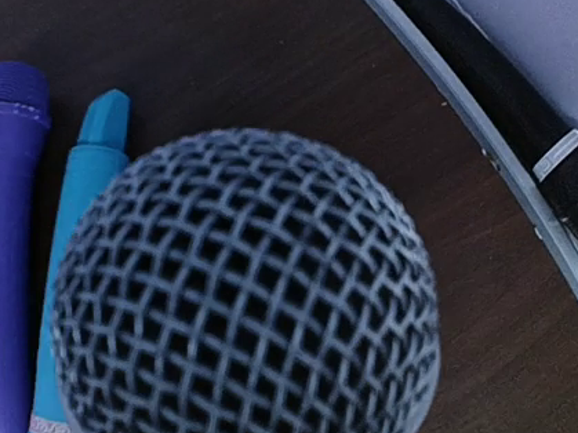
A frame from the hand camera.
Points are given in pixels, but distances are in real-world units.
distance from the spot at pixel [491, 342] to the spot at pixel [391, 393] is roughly eighteen centimetres
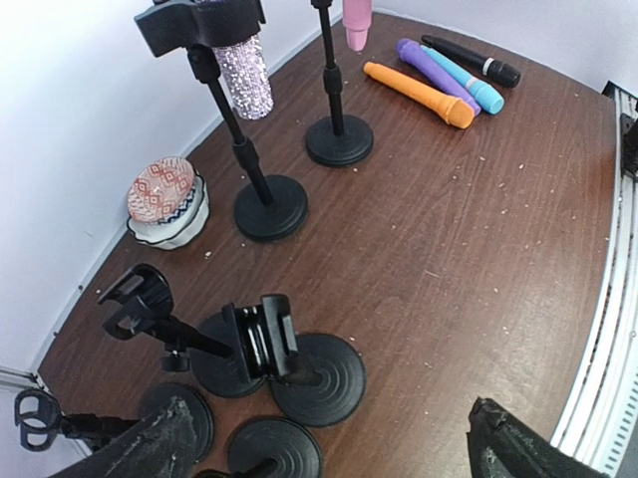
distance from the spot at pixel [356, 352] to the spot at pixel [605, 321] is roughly thirty-six centimetres
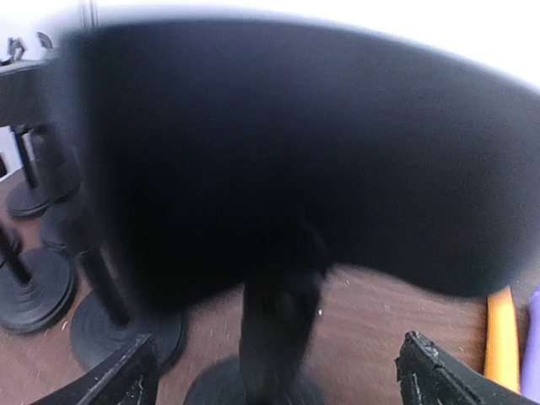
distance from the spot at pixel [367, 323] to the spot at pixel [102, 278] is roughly twenty-four centimetres
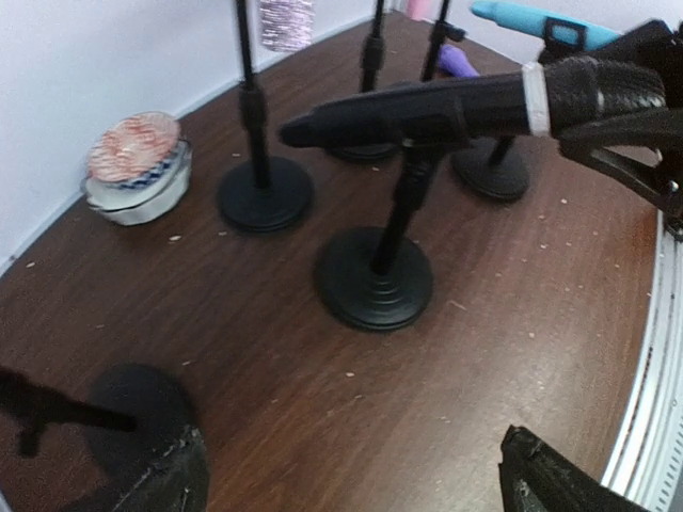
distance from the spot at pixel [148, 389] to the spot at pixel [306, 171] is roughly thirty centimetres
